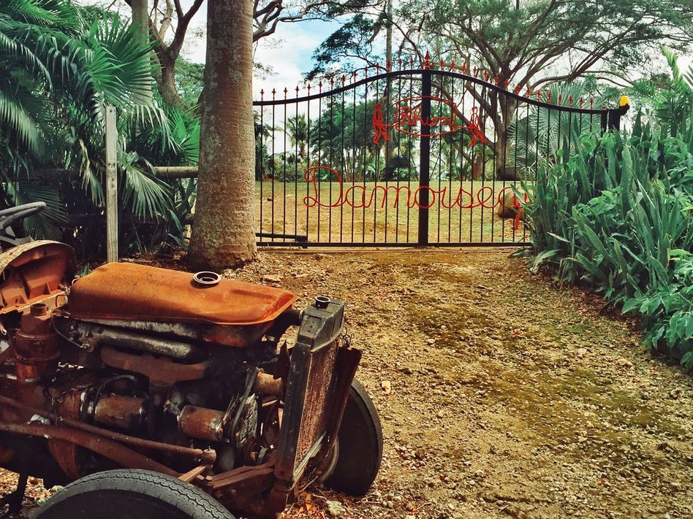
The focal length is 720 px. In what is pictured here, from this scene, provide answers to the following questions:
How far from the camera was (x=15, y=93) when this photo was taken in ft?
21.4

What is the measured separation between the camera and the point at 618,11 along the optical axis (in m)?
20.3

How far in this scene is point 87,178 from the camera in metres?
6.95

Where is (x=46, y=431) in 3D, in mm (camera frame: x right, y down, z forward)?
(-1088, 622, 2592)

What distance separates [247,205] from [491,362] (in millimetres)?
3155

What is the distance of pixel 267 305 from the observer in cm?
249

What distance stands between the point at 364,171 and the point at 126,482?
25.1 ft

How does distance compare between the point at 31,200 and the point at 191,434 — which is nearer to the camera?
the point at 191,434

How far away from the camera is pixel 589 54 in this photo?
22.2 metres

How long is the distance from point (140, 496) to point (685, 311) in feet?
14.8

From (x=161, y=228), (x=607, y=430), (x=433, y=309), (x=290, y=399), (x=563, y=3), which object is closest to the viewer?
(x=290, y=399)

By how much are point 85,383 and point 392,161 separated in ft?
62.1

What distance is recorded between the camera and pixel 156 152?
8.21m

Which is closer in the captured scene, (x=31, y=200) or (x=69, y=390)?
(x=69, y=390)

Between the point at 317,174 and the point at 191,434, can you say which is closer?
the point at 191,434

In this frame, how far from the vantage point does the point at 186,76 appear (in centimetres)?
2467

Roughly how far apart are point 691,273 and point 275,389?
13.1 ft

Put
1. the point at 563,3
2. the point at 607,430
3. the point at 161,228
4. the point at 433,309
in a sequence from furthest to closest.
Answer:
the point at 563,3, the point at 161,228, the point at 433,309, the point at 607,430

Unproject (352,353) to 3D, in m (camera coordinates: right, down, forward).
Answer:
(0.02, 0.35, 2.69)

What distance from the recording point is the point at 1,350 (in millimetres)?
2758

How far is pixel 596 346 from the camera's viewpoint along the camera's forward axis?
18.7ft

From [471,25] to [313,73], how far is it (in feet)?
16.4

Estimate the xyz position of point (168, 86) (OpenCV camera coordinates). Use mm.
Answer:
(-4013, -3905, 16014)
